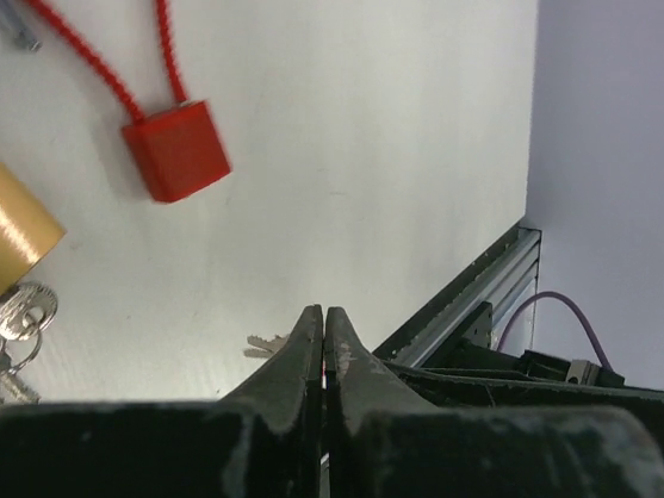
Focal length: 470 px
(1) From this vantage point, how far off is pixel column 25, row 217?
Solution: It's 14.2 centimeters away.
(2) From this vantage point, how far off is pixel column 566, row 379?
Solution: It's 36.3 centimeters away.
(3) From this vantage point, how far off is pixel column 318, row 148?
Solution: It's 26.7 centimeters away.
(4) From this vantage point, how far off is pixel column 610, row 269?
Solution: It's 63.1 centimeters away.
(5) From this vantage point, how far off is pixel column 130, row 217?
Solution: It's 18.4 centimeters away.
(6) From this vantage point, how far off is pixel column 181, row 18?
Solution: It's 18.8 centimeters away.
